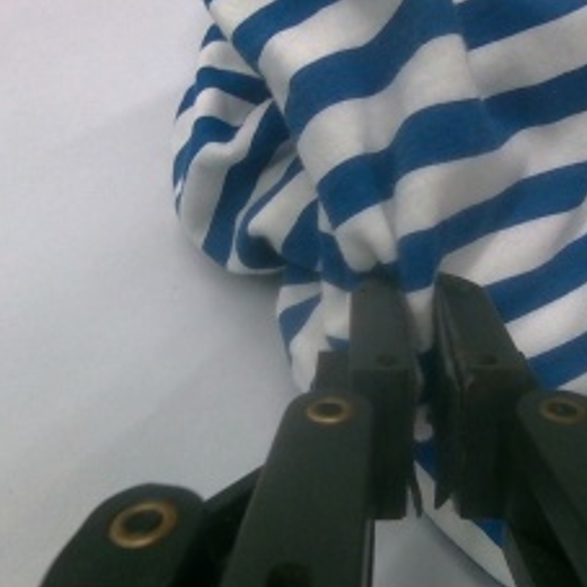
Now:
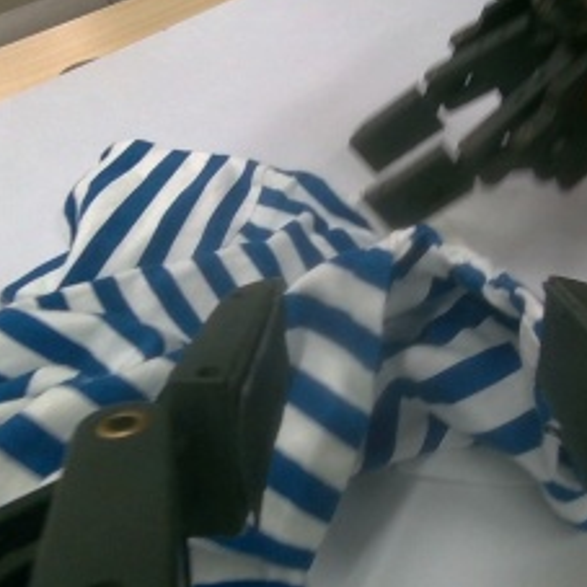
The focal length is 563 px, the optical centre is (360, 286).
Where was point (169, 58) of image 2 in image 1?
out of view
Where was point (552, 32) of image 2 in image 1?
out of view
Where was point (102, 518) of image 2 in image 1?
on the gripper
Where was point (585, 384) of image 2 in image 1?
on the gripper
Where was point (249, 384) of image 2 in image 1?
on the gripper
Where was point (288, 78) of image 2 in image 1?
out of view
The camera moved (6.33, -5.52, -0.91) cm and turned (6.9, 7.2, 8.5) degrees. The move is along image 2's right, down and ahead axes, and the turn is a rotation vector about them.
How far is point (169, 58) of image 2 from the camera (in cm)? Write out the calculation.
In image 1: out of view, so can't triangulate
Estimated depth ≈ 34.8 cm
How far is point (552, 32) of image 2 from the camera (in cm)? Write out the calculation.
In image 1: out of view, so can't triangulate
Estimated depth ≈ 21.3 cm
